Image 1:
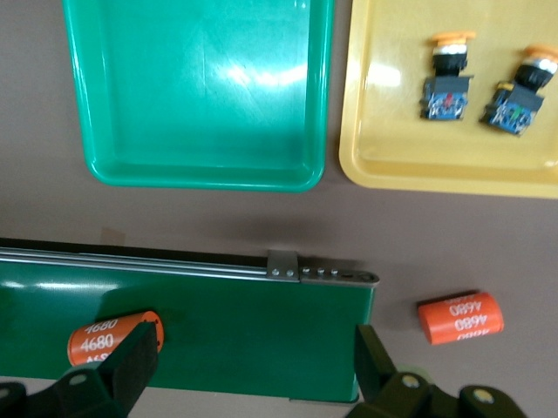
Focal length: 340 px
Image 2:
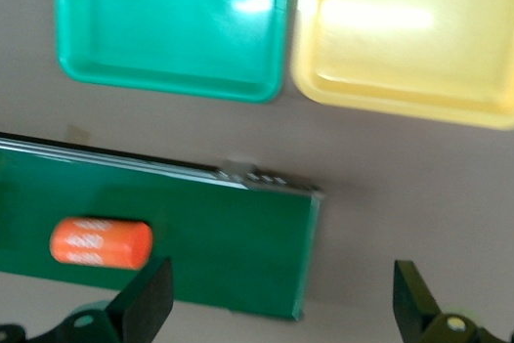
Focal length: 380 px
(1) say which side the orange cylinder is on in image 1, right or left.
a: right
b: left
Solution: a: right
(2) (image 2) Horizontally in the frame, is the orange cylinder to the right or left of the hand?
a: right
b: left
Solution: b: left
